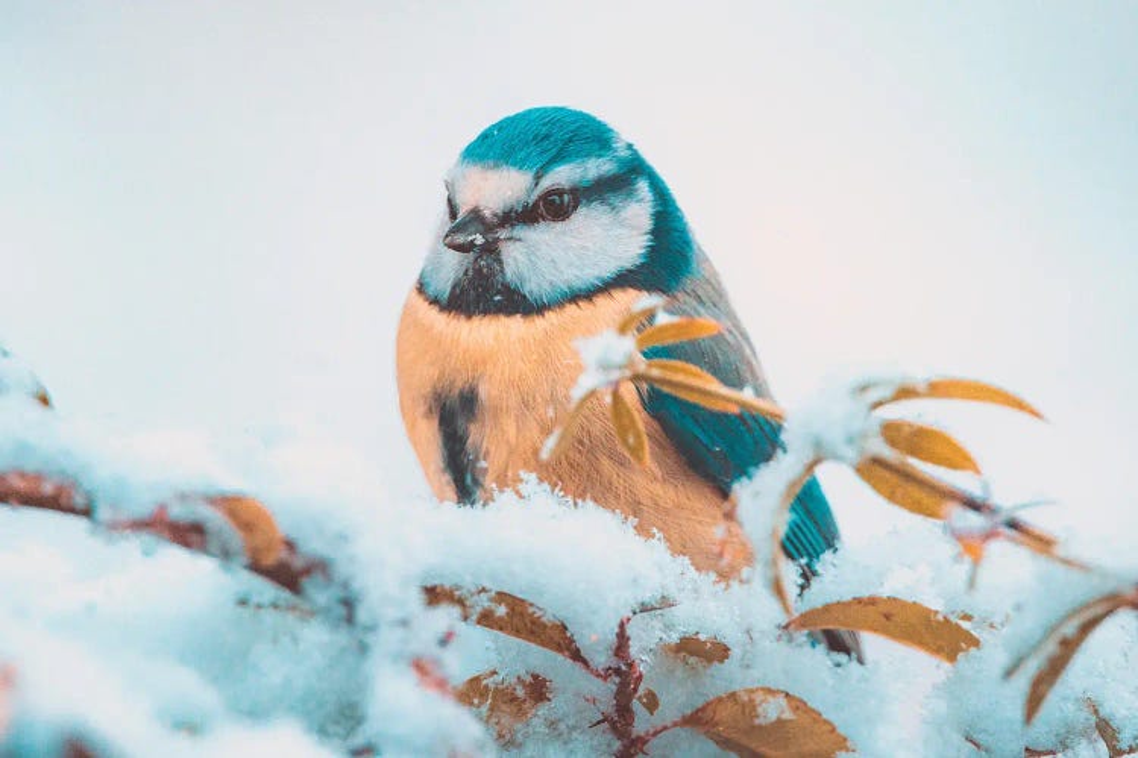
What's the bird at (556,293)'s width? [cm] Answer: 4.7 cm
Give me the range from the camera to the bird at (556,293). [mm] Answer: 203 mm
